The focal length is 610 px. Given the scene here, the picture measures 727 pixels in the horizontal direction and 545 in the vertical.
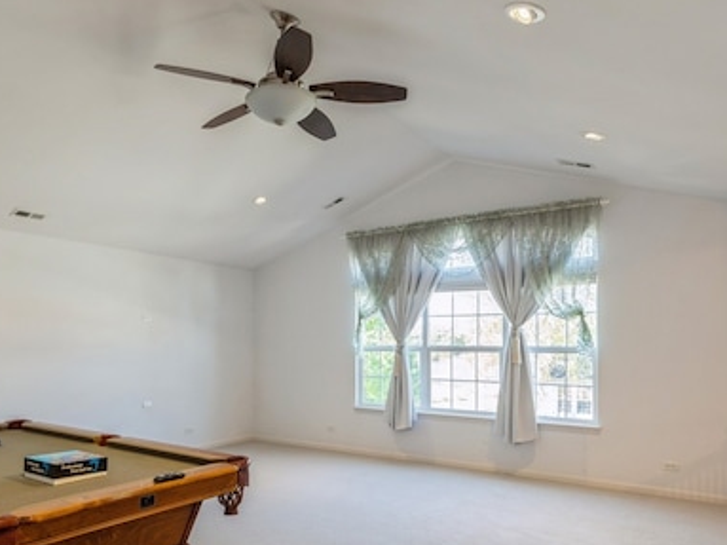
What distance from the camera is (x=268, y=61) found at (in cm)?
398

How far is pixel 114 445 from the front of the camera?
316 centimetres

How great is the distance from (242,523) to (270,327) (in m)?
3.70

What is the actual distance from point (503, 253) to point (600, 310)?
102cm

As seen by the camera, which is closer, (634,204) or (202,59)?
(202,59)

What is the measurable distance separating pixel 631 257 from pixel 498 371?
1624mm

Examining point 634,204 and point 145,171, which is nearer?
point 145,171

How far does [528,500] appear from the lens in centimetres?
512

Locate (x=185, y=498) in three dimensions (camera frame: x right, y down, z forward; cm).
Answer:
(-71, 89, 234)

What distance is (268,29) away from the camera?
3.63 m

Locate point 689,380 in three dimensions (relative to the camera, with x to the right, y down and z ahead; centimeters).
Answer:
(270, 91, 538)

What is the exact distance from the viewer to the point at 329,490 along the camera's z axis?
5258mm

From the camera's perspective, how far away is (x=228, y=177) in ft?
17.5

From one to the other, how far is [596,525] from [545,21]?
11.4 feet

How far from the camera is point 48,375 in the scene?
546 cm

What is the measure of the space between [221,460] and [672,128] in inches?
124

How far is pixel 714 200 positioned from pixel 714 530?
261 cm

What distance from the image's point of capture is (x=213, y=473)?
2476 mm

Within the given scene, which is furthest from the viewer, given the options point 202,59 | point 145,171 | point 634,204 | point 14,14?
point 634,204

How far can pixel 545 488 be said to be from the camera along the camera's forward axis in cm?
550

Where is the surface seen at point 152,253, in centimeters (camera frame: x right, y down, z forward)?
(-234, -21, 662)

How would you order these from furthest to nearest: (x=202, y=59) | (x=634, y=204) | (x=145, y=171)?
(x=634, y=204)
(x=145, y=171)
(x=202, y=59)

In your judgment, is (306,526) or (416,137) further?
(416,137)
